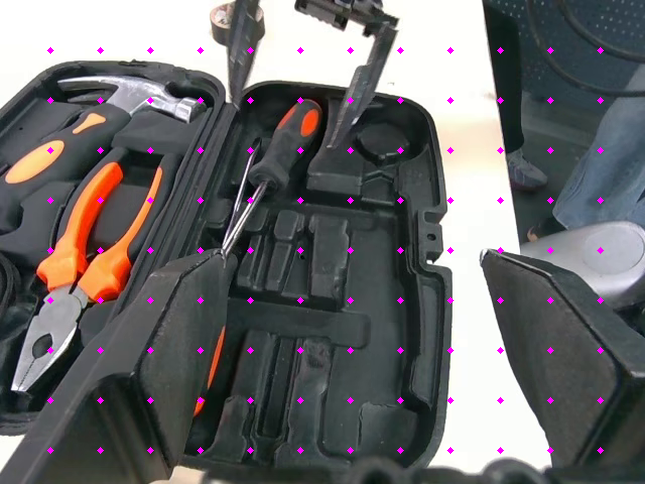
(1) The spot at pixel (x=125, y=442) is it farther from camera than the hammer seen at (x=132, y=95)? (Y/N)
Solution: N
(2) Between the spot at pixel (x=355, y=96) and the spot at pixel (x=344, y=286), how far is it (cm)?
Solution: Approx. 11.6 centimeters
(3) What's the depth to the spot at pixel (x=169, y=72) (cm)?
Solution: Approx. 29.3 centimeters
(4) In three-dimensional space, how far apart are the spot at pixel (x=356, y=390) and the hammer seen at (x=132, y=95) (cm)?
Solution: Approx. 24.9 centimeters
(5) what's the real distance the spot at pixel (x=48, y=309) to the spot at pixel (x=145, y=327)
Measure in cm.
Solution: Approx. 16.2 centimeters
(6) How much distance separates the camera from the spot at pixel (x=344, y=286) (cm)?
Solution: Approx. 21.6 centimeters
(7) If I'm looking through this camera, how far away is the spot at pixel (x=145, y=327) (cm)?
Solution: Approx. 6.5 centimeters
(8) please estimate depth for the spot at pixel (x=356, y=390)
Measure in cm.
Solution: Approx. 19.1 centimeters
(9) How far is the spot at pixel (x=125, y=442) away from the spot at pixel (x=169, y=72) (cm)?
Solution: Approx. 29.3 centimeters
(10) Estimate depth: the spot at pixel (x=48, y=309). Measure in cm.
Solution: Approx. 18.9 centimeters
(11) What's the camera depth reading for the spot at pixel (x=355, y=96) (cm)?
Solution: Approx. 24.2 centimeters
